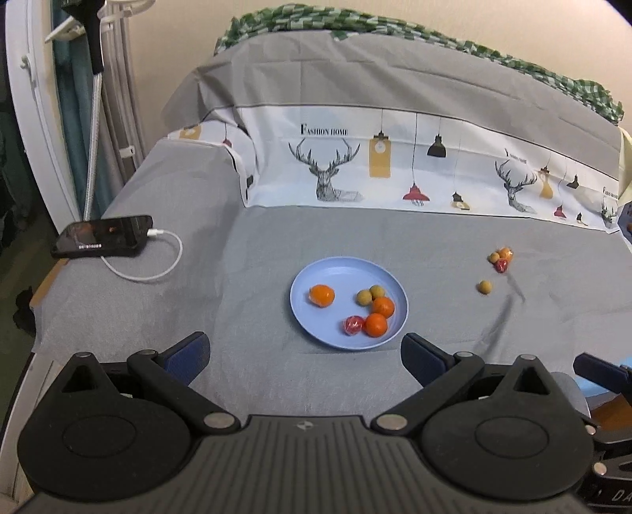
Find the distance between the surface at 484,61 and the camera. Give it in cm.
60 centimetres

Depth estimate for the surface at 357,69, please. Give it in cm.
64 centimetres

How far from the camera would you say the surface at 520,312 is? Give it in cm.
47 centimetres

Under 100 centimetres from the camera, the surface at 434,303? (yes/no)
Yes

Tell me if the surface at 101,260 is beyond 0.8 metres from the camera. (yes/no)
No

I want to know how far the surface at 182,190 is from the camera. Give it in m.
0.46 metres

